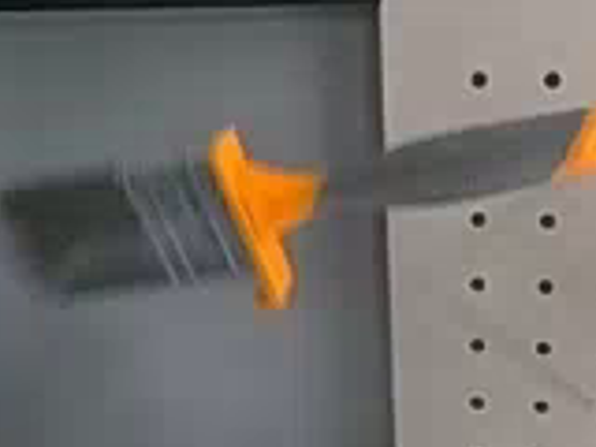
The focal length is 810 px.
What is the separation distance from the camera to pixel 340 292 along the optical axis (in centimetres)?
39.6

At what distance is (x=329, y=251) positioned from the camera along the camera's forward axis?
391mm

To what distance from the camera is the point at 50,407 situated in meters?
0.47

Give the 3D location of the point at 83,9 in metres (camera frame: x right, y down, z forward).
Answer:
(-0.089, -0.091, 0.366)

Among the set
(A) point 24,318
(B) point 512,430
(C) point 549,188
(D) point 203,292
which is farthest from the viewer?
(A) point 24,318

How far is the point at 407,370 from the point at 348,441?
0.08 meters

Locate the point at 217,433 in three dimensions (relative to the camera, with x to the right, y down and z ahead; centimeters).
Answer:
(-4.1, 11.4, 44.2)

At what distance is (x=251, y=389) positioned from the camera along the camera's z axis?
1.401 ft

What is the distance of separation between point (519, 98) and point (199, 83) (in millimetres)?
151

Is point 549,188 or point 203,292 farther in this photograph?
point 203,292

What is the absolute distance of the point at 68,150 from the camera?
41.7 centimetres

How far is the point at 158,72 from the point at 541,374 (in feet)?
0.73

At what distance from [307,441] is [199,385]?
6.4cm

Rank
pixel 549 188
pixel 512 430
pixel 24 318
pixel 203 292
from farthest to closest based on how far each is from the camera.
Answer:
pixel 24 318, pixel 203 292, pixel 512 430, pixel 549 188

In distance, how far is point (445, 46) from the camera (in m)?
0.32

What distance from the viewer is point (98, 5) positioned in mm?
363

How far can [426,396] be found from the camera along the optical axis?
0.36 meters

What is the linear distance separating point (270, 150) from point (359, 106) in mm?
48

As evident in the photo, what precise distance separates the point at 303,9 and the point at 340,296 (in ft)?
0.44

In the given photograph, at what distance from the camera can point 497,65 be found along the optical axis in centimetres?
31.4

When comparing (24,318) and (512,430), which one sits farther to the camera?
(24,318)

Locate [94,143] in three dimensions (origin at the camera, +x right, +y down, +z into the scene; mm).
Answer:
(-95, -38, 412)
